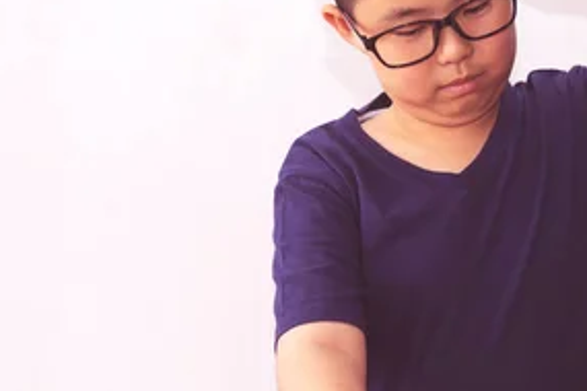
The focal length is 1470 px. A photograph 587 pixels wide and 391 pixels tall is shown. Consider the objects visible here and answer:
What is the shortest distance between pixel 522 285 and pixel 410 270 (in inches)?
5.0

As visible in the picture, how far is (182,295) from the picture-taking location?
2.52 m

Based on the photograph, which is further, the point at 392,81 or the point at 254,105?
the point at 254,105

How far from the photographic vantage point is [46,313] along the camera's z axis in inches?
100

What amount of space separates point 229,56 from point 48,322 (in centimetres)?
55

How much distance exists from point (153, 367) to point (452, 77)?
1179 millimetres

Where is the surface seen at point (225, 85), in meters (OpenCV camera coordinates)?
(-0.11, -0.19, 2.49)

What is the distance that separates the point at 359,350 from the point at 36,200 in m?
1.18

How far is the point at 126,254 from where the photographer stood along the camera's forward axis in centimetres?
253

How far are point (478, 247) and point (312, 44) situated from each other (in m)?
0.91

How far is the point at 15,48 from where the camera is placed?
2523 millimetres

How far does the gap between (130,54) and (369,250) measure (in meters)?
0.99

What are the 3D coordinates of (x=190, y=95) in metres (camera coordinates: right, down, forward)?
(-0.17, -0.17, 2.50)

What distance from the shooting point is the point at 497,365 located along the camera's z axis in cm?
163

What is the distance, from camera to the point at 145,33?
2.51 meters

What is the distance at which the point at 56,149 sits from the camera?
253 centimetres

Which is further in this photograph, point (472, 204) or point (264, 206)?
point (264, 206)

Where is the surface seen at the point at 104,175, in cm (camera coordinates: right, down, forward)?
(-32, -3, 252)

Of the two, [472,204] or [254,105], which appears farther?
[254,105]

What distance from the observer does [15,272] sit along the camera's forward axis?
100 inches

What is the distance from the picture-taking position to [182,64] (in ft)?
8.19
